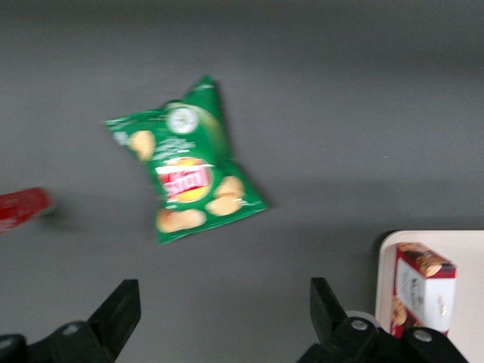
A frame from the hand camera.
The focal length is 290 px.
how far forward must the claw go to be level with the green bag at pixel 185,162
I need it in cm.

The along-axis distance from the fingertips to the green bag at pixel 185,162 works out to 25.6cm.

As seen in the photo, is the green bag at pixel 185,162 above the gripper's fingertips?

Yes.

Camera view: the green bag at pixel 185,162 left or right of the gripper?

Horizontally, the green bag at pixel 185,162 is offset from the gripper to the left.

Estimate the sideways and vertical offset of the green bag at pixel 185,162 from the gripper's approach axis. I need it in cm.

The alignment correction needed for the green bag at pixel 185,162 in the end effector's frame is 6.8cm left and 4.3cm up.

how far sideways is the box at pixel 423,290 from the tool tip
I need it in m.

Lining my fingers up with the box at pixel 423,290 takes a sideways move of 0.236m right.

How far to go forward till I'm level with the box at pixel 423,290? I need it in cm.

The box at pixel 423,290 lies ahead of the gripper tips, along the gripper axis, by 18.1cm.

